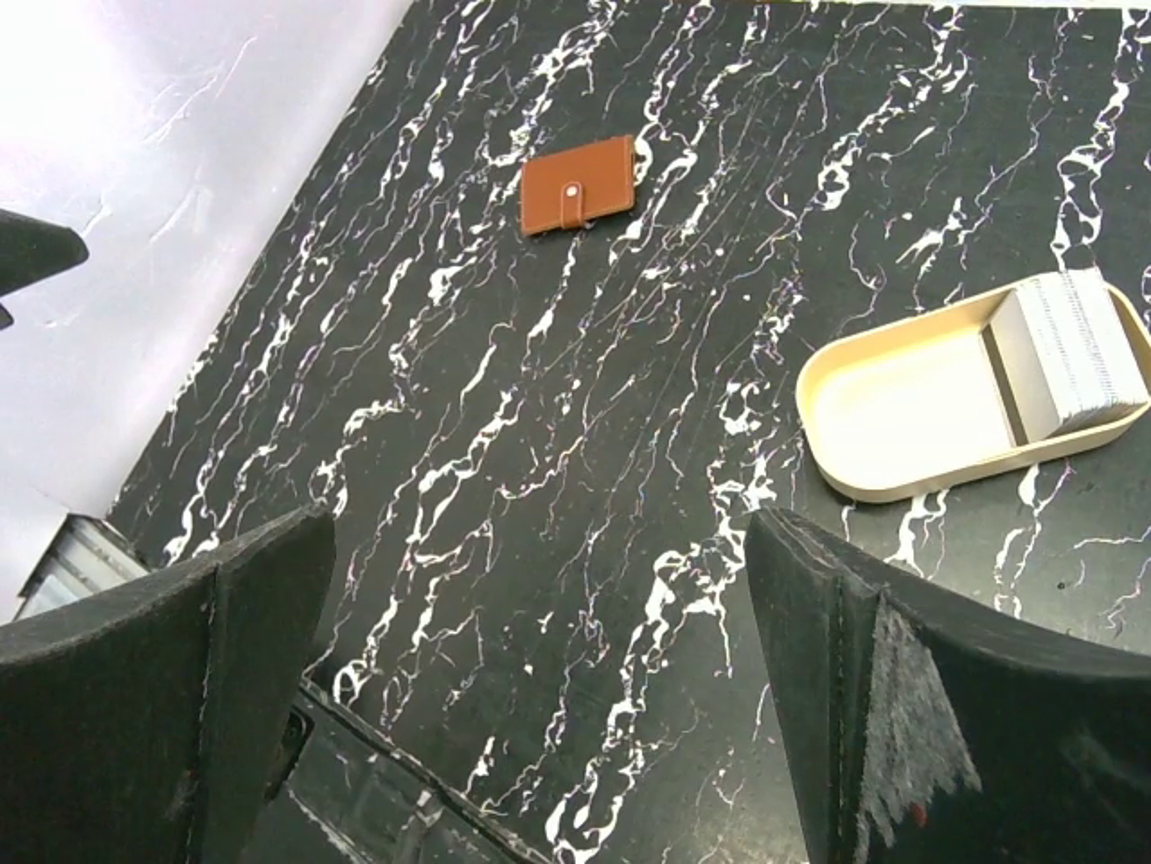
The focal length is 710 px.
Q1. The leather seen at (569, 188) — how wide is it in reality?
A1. 103mm

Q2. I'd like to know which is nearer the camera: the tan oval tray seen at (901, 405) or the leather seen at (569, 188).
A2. The tan oval tray

